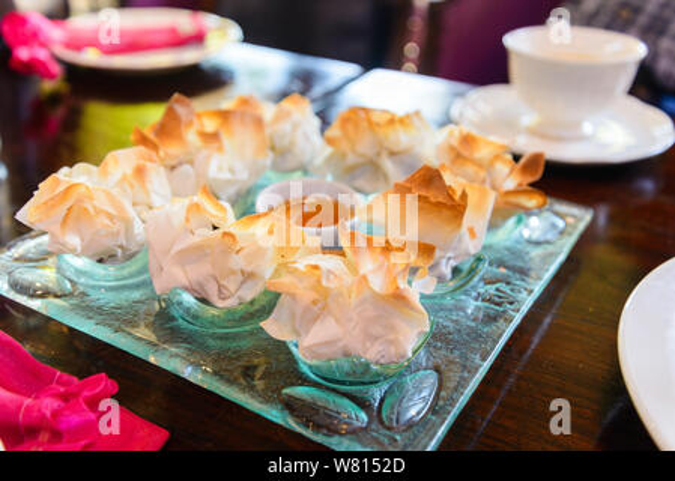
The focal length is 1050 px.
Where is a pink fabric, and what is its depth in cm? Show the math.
Pixel: (137, 36)
Edges: (63, 41), (206, 30)
Span in the image = √((206 - 63)² + (41 - 30)²) = 143 px
Actual span ≈ 11.7 cm
Distance from the camera = focal length × actual span / span in the image = 1050 × 11.7 / 143 = 85.9 cm
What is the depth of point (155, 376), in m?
0.480
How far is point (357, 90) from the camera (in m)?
0.805
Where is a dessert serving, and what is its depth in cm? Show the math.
Pixel: (218, 250)
Edges: (149, 247), (314, 250)
Span in the image = √((314 - 149)² + (250 - 247)²) = 165 px
Actual span ≈ 7.6 cm
Distance from the camera = focal length × actual span / span in the image = 1050 × 7.6 / 165 = 48.4 cm
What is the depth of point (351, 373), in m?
0.461
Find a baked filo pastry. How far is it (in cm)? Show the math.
Pixel: (352, 301)
Edges: (262, 323), (432, 286)
Span in the image = √((432 - 262)² + (323 - 286)²) = 174 px
Actual span ≈ 7.5 cm
Distance from the camera = focal length × actual span / span in the image = 1050 × 7.5 / 174 = 45.3 cm
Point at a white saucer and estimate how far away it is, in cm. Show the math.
Pixel: (599, 148)
Edges: (451, 113), (672, 142)
Span in the image = √((672 - 451)² + (142 - 113)²) = 223 px
Actual span ≈ 15.6 cm
Distance from the camera = focal length × actual span / span in the image = 1050 × 15.6 / 223 = 73.5 cm
